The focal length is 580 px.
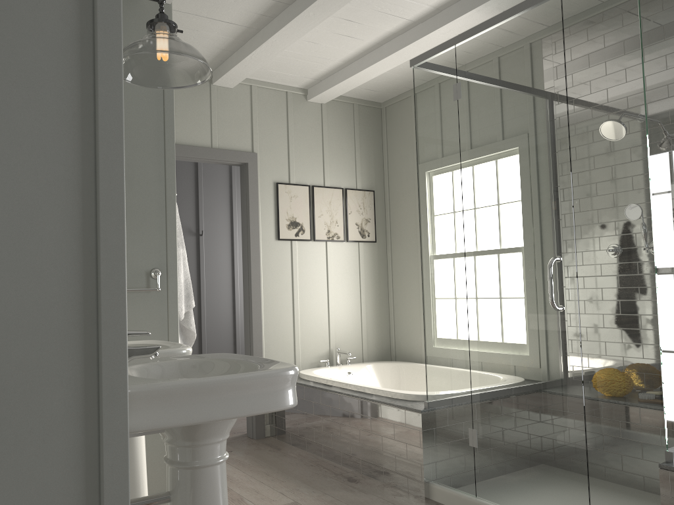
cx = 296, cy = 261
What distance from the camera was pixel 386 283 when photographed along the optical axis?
516cm

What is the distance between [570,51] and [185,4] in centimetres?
211

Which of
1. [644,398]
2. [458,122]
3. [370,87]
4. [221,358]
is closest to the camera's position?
[221,358]

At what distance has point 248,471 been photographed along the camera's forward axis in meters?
3.60

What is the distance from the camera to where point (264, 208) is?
456cm

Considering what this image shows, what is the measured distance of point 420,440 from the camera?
306 centimetres

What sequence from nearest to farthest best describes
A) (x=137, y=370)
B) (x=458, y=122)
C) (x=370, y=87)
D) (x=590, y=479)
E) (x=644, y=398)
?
1. (x=137, y=370)
2. (x=644, y=398)
3. (x=590, y=479)
4. (x=458, y=122)
5. (x=370, y=87)

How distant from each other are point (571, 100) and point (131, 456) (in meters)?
2.29

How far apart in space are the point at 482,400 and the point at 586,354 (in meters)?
0.60

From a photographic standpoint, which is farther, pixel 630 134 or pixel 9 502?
pixel 630 134

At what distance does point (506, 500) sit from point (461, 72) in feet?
6.73

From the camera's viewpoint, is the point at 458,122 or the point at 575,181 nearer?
the point at 575,181

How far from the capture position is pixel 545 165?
2.49 meters

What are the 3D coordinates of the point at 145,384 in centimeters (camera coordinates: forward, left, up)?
(136, 35, -29)

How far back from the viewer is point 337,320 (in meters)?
4.86

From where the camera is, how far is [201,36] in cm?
378

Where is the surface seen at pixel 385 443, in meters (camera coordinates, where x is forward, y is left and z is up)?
(3.30, -0.50, -1.03)

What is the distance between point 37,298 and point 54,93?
40cm

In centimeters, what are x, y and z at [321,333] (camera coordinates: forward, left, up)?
(477, -21, -59)

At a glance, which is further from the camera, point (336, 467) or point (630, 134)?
point (336, 467)

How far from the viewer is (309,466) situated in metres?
3.67

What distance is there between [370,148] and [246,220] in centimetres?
141

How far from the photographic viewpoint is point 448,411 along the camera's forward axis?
2.96 metres
